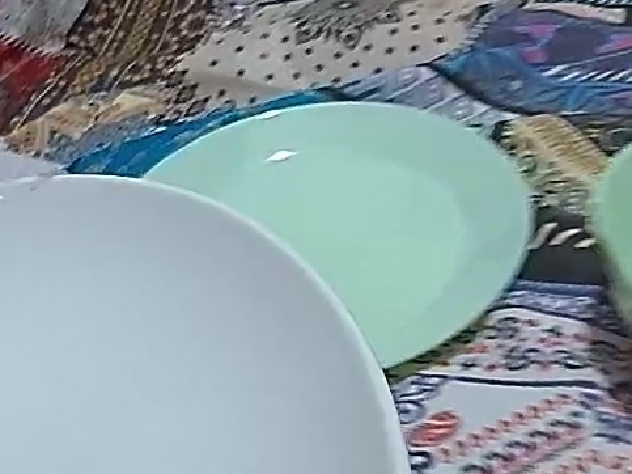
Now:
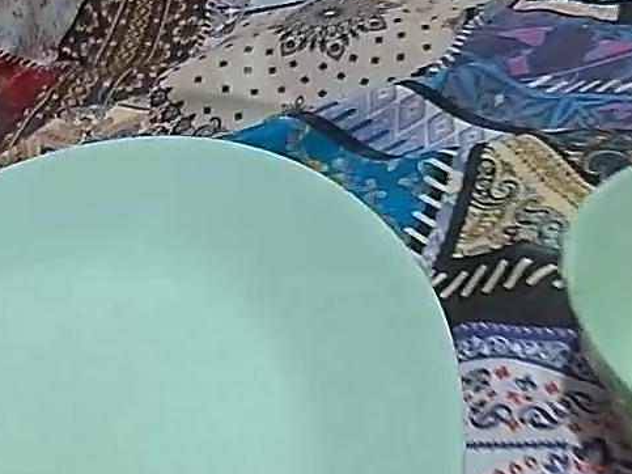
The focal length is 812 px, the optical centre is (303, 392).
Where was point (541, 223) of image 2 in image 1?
[563, 191]
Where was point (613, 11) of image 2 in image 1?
[619, 14]
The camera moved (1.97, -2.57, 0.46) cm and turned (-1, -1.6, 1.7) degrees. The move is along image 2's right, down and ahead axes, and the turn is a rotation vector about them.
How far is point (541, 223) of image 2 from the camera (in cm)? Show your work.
Same point in image 1: (563, 191)
Lens distortion: too large to triangulate
Depth by eye ≈ 30.7 cm
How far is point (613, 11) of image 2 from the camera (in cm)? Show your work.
Same point in image 1: (619, 14)
Lens distortion: too large to triangulate
Depth by eye ≈ 56.9 cm
